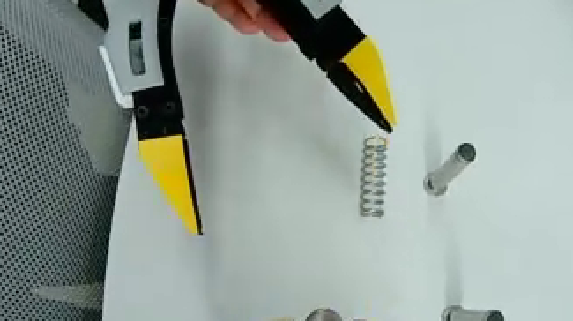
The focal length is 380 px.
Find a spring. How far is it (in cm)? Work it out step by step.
Pixel: (374, 150)
Endpoints: (373, 136), (373, 216)
Span in pixels = 216 - 136 = 80 px
Real span ≈ 5.7 cm
Depth = focal length × real span / span in pixels = 380 × 5.7 / 80 = 27.1 cm
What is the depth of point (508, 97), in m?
0.29
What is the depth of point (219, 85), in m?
0.28
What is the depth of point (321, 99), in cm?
27.9
